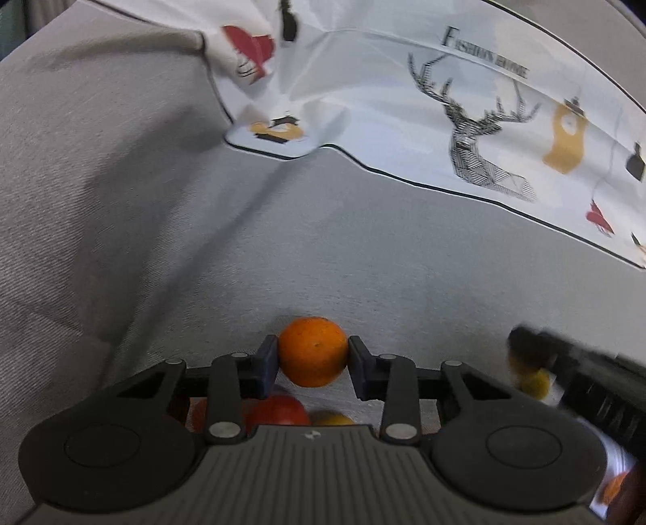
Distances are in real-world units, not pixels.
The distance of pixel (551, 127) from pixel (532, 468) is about 17.1 inches.
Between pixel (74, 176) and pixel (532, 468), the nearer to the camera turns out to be pixel (532, 468).
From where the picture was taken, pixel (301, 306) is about 7.7 inches away.
